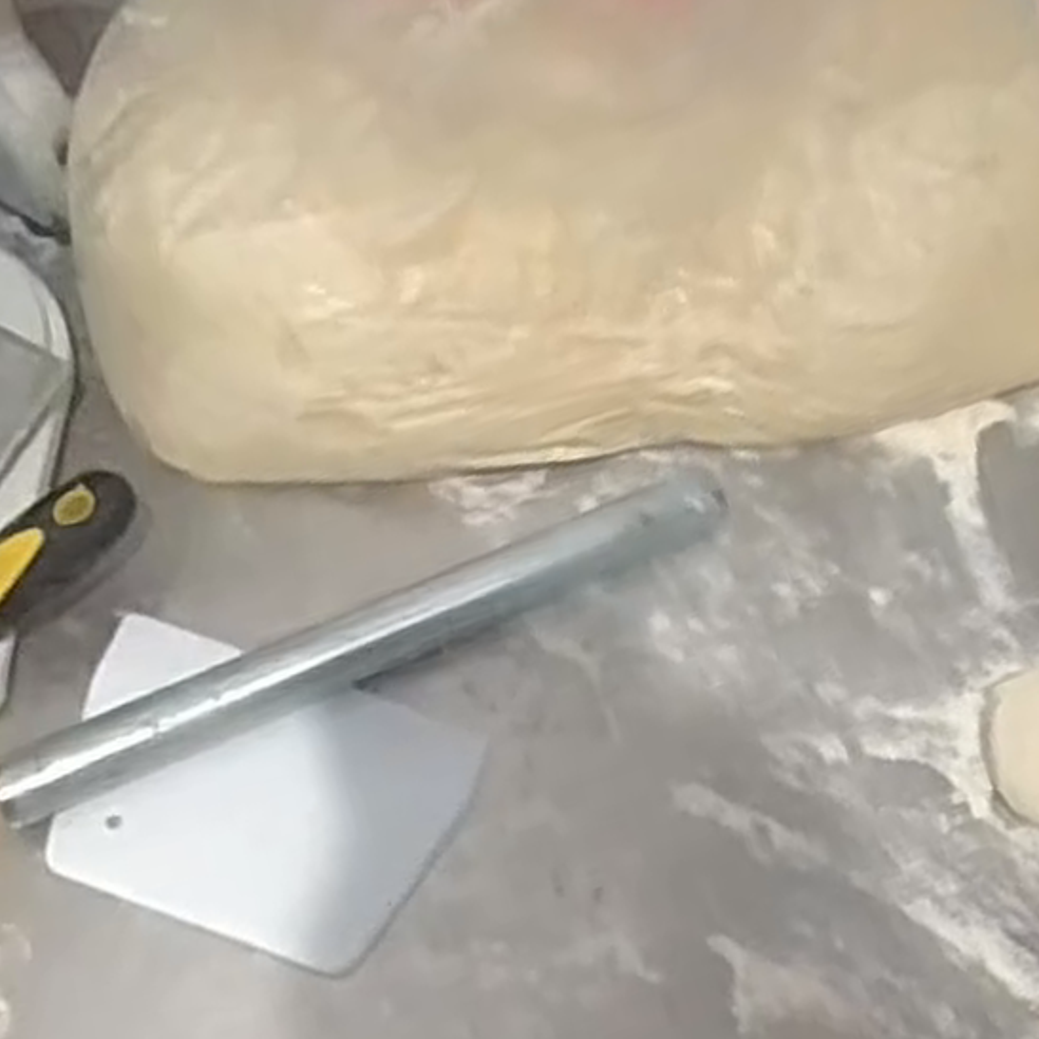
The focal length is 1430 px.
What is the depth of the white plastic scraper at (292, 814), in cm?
53.0
